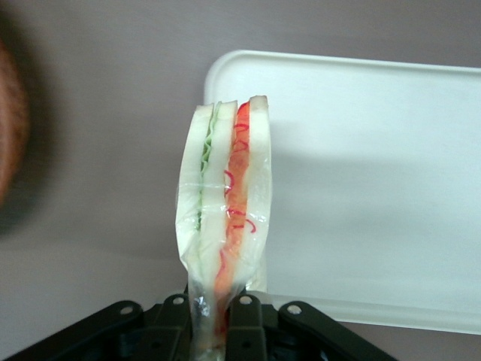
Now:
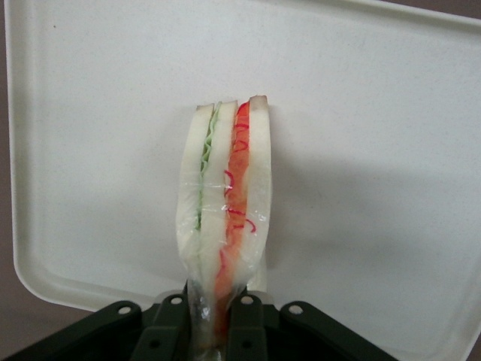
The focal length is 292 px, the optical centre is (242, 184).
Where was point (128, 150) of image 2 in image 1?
[288, 188]
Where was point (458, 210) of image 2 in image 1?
out of view
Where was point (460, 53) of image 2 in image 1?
out of view
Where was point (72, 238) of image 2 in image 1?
hidden
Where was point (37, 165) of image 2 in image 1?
hidden
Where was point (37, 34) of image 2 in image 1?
hidden
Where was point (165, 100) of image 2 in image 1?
[319, 149]
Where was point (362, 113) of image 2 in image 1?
[468, 144]
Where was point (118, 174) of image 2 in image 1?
[280, 207]
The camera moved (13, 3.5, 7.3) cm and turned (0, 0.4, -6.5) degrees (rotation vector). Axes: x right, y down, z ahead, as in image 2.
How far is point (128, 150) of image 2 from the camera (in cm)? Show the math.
Match in image 1: (288, 188)
Lens distortion: small
Without the rotation = (288, 188) rotated by (0, -0.4, 6.5) degrees = (285, 193)
Shift in x = 285 - 128 = 157 px
Pixels from centre = 285 - 242 = 43 px
Depth = (focal length × move right - pixels from centre × move ahead) / shift = (292 × 13 - 43 × 7.3) / 157 = (3796 - 313.9) / 157 = 3482.1 / 157 = 22.2 cm
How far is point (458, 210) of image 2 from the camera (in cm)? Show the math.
Match in image 1: out of view, so can't triangulate
Depth by eye ≈ 21.2 cm
